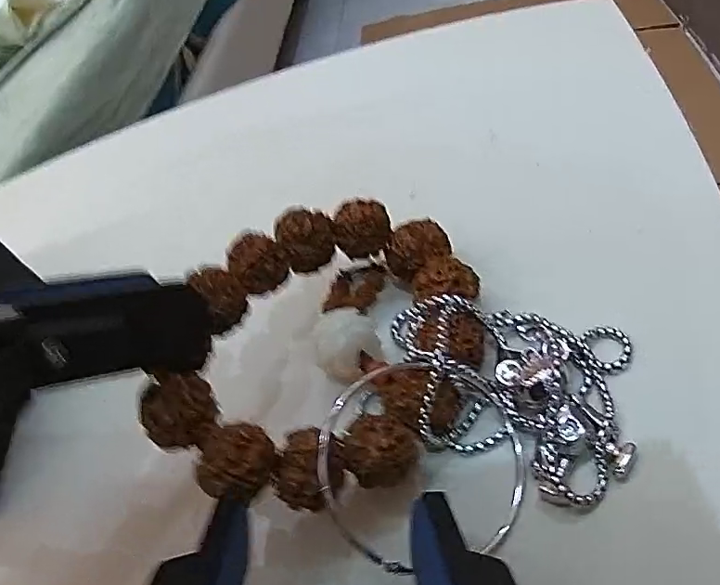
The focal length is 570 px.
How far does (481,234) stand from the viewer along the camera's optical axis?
0.592 ft

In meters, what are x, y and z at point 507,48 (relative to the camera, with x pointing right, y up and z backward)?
(0.067, 0.112, -0.239)

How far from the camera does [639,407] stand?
0.13 metres

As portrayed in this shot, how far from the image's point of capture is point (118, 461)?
17.9 cm

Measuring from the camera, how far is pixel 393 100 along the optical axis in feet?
0.80

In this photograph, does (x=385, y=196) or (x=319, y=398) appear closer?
(x=319, y=398)

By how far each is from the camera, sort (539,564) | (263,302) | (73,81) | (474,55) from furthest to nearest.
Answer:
1. (73,81)
2. (474,55)
3. (263,302)
4. (539,564)

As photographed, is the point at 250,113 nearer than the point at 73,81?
Yes

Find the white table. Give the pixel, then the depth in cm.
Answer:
(549, 117), 20.2 cm

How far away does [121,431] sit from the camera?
0.19 meters

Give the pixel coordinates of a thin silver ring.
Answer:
(511,469)

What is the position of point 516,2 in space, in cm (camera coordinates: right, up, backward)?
(35.3, 65.8, -113.4)

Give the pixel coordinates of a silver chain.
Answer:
(573, 378)

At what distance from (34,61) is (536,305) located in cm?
72.3

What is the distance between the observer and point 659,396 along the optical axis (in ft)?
0.42

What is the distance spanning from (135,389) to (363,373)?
94 millimetres

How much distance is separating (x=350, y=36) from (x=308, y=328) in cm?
124.5

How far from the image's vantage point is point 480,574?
0.09 m

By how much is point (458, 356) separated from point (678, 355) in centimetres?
5.9

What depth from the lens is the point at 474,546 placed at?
12.4 centimetres
